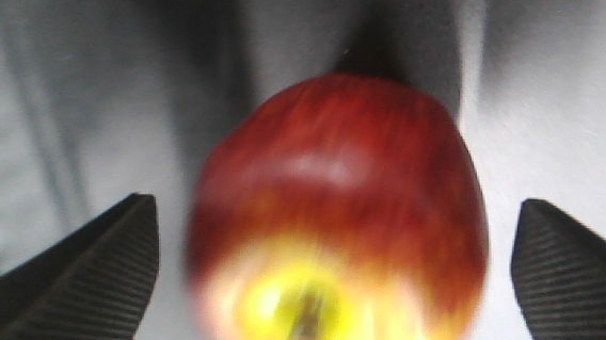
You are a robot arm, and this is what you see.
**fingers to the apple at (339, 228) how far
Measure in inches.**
0.9 inches

